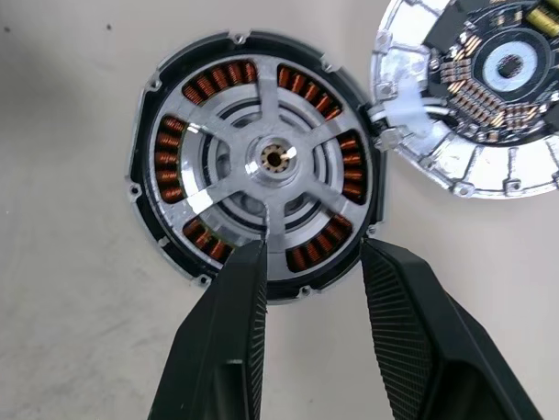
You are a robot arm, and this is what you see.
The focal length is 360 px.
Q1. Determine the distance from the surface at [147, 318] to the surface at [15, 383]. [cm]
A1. 4.4 cm

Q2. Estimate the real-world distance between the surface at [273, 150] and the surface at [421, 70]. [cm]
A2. 6.1 cm

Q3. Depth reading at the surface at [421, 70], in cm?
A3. 13.1 cm

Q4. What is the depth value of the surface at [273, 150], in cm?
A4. 12.8 cm

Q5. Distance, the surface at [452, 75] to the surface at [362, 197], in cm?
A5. 5.4 cm

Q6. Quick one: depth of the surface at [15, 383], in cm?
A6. 11.3 cm

